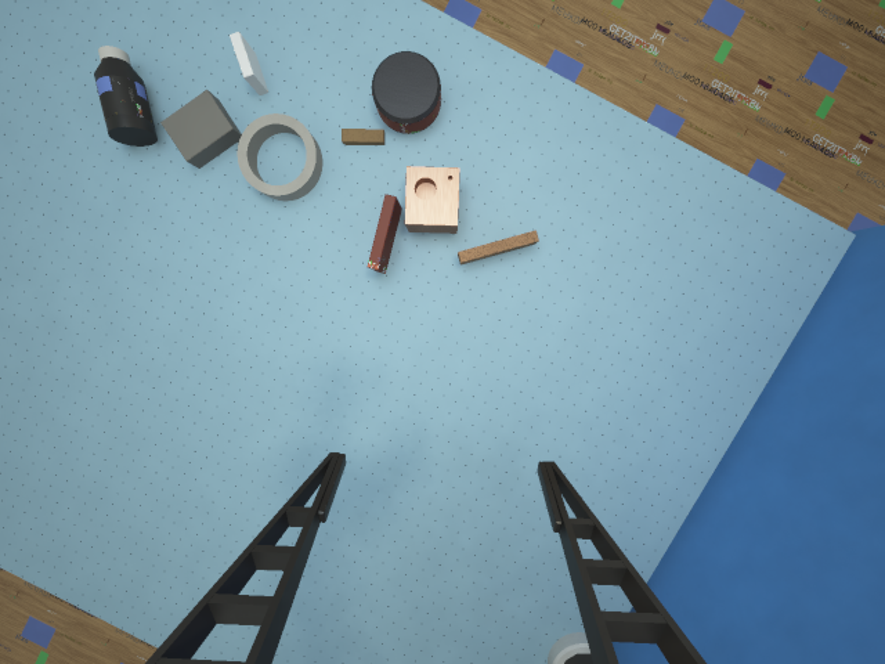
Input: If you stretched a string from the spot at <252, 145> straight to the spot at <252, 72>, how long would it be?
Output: ~81 mm
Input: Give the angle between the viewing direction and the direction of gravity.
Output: ~4 degrees
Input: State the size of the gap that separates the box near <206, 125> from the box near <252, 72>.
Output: ~48 mm
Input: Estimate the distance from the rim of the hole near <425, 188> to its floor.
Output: ~18 mm
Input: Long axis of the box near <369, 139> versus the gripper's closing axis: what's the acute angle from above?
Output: ~1 degree
